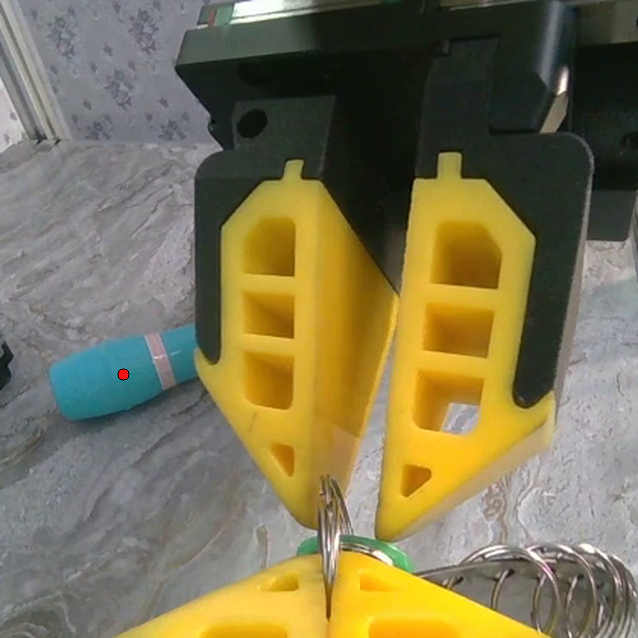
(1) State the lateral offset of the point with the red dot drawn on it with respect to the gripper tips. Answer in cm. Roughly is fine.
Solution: From here, 12 cm left.
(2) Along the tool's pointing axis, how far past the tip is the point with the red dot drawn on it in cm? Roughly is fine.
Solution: Looks like 25 cm.
